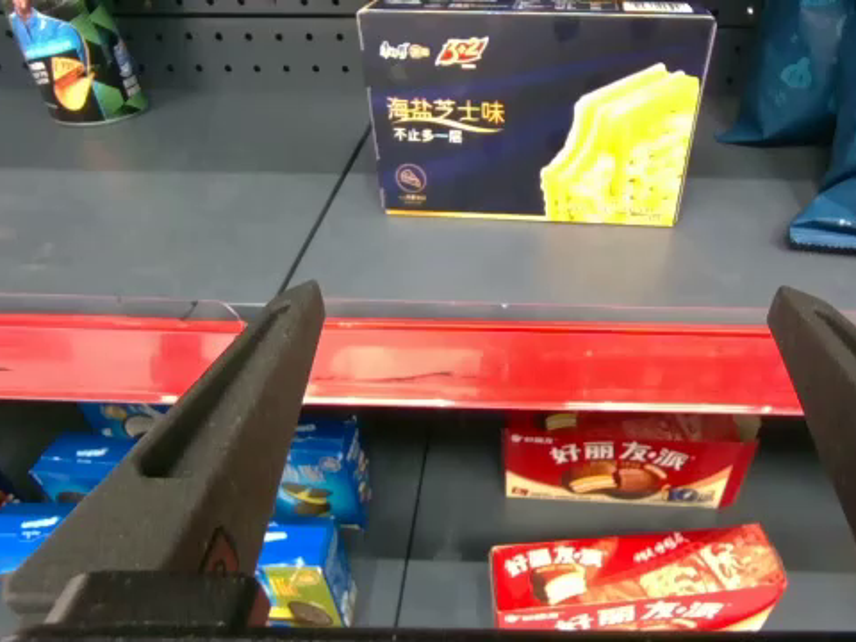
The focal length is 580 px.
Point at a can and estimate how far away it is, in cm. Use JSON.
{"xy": [66, 34], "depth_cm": 36.7}
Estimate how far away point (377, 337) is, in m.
0.250
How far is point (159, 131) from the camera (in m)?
0.400
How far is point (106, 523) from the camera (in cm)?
6.7
